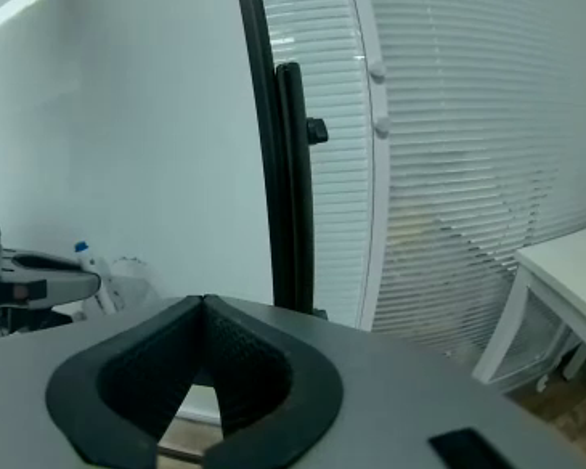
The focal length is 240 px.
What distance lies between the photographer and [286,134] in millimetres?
192

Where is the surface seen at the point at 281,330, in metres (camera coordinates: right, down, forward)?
(-0.003, 0.033, 0.086)

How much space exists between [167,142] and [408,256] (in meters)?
0.578

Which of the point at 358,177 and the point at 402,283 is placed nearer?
the point at 358,177

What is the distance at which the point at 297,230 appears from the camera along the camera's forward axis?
226mm

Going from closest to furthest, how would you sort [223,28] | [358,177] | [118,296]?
[223,28]
[118,296]
[358,177]

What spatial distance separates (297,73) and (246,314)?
0.579 ft

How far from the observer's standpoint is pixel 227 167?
0.683ft

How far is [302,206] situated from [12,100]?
1.252ft

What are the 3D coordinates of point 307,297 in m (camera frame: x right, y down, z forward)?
(0.015, 0.063, 0.255)

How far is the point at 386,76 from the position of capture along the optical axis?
0.427 m

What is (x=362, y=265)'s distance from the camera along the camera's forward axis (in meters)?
0.592

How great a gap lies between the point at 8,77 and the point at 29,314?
11.93 inches

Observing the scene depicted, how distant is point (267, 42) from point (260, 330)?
20.8 cm

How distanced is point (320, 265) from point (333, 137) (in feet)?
0.934

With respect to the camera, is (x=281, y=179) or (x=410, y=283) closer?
(x=281, y=179)

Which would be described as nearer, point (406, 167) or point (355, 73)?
point (355, 73)

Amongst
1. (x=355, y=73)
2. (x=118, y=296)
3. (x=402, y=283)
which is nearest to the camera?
(x=118, y=296)

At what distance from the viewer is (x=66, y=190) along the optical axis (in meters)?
0.197

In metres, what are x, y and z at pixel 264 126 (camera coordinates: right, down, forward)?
(-0.021, -0.091, 0.193)

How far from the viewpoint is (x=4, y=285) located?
11.4 cm

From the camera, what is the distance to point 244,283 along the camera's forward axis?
0.260 m

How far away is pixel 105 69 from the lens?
15.1cm
